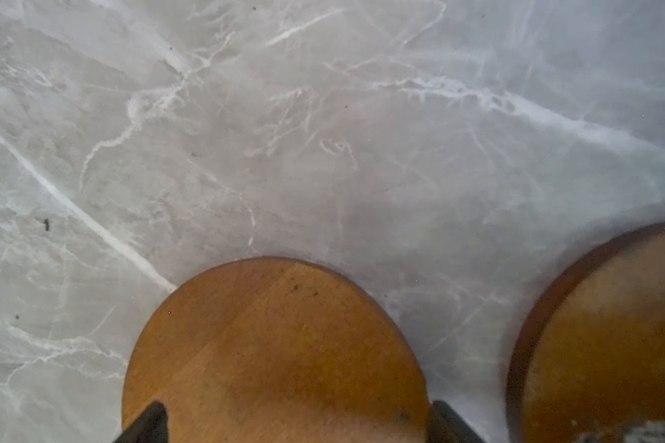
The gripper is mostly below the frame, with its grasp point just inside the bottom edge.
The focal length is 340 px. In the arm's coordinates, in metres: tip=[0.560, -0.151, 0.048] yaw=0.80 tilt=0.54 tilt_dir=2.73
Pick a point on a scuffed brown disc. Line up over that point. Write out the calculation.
Scuffed brown disc: pixel (664, 351)
Spot straight below the gripper: (305, 396)
Error right in the picture ≈ 0.099 m
Error up in the picture ≈ 0.019 m
Picture right, in the arm's axes = (cos(yaw), sin(yaw)) = (cos(0.80), sin(0.80)) = (0.697, 0.717)
Picture up, in the arm's axes = (-sin(yaw), cos(yaw)) = (-0.717, 0.697)
Move = error right · picture right + error up · picture up = 0.099 · (0.697, 0.717) + 0.019 · (-0.717, 0.697) = (0.055, 0.084) m
Target = tip + move = (0.560, -0.151) + (0.055, 0.084) = (0.615, -0.067) m
Length of the move = √(0.055² + 0.084²) = 0.100 m
Already lined up (within 0.02 m)? 0.100 ≥ 0.02, so no
